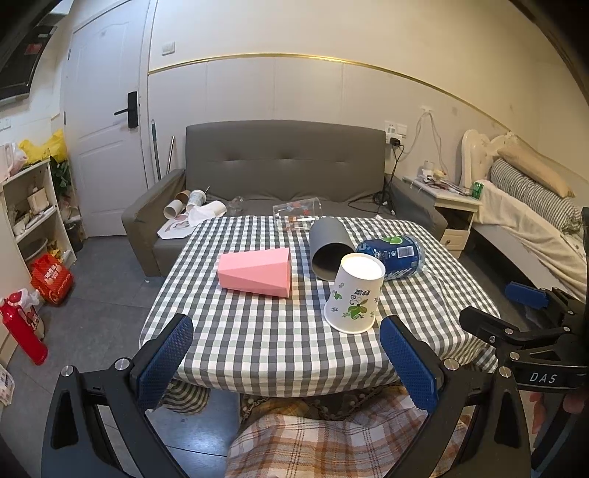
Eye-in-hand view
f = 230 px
Give the pixel coordinates of the blue bottle. Answer: 392,254
depth of point 411,300
Round it. Don't use digits. Answer: Twelve inches
Locate the checked table with one point. Answer: 258,346
Find a grey sofa and give the pixel. Answer: 284,166
Point to a plaid cloth. Answer: 320,441
